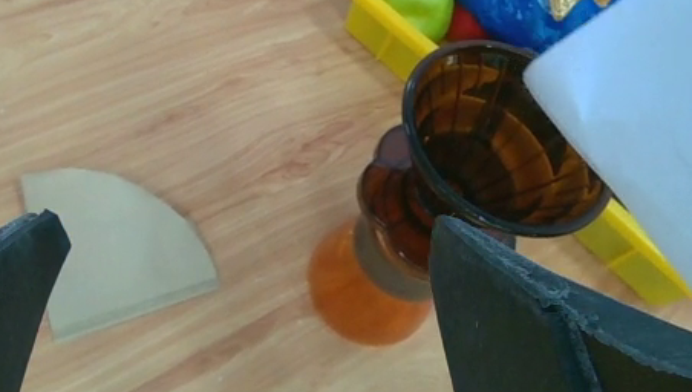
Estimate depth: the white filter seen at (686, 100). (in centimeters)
Somewhere near 20.6 centimeters.

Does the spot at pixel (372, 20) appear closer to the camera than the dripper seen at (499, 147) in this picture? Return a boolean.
False

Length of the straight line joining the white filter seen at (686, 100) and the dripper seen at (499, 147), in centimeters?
Estimated: 16.9 centimeters.

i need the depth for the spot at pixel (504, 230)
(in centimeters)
Somewhere near 30.1 centimeters.

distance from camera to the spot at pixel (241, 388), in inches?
Depth: 17.0 inches.

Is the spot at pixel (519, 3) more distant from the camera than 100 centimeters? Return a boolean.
False

